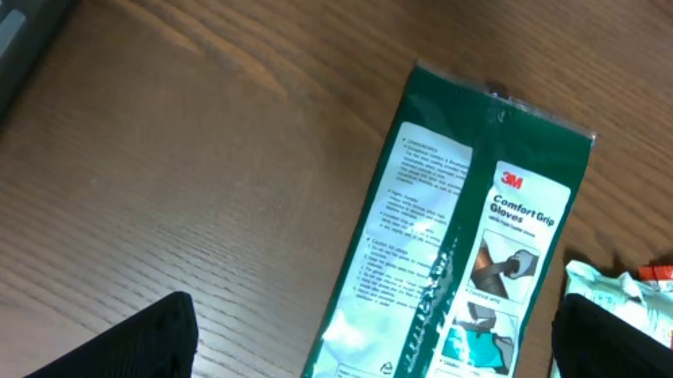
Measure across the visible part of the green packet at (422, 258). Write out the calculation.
True span ≈ 13.4 cm
Endpoints: (354, 234), (536, 299)
Span in pixels = sqrt((536 - 354)^2 + (299 - 234)^2) = 193 px
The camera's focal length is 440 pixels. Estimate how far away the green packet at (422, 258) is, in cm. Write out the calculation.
Depth = focal length * true span / span in pixels = 440 * 13.4 / 193 = 30.5 cm
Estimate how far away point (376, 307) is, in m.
0.278
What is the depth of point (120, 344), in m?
0.070
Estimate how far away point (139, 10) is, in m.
0.273
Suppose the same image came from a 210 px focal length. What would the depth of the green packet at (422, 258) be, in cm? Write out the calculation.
Depth = focal length * true span / span in pixels = 210 * 13.4 / 193 = 14.6 cm
